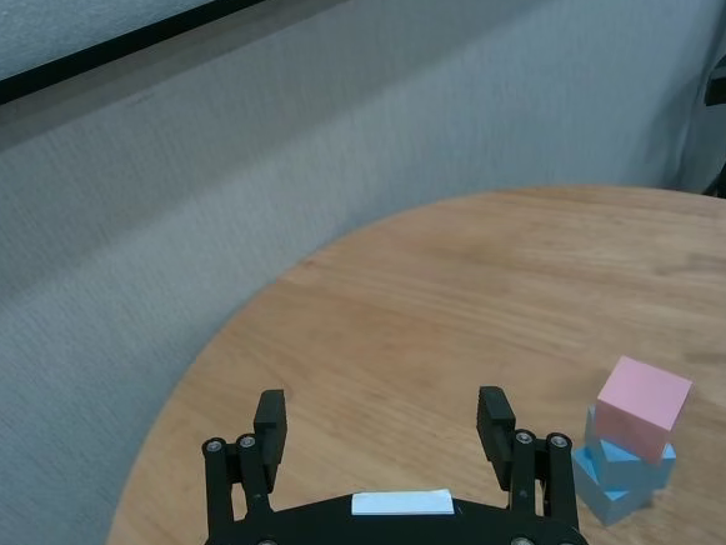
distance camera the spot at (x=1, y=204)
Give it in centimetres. 31.0 centimetres
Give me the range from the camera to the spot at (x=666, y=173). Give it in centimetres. 125.1 centimetres
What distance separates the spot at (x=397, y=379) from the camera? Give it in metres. 0.368 metres
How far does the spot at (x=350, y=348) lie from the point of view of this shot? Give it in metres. 0.401 metres
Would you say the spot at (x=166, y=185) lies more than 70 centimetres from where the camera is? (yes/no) No
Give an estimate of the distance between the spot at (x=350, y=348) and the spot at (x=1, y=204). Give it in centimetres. 26.4 centimetres
